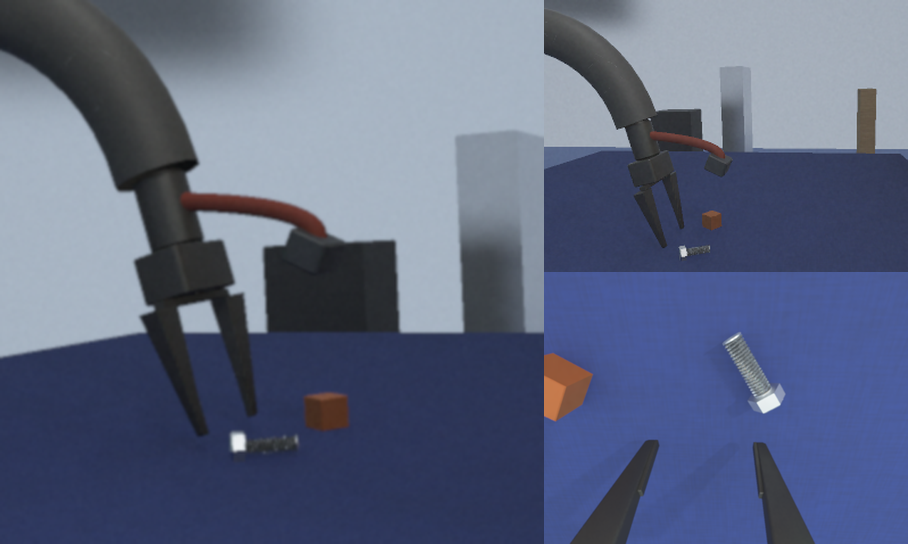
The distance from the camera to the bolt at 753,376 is 0.119 m.
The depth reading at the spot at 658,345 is 0.128 m.
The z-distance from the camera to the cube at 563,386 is 0.114 m.
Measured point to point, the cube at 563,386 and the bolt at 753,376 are 0.103 m apart.
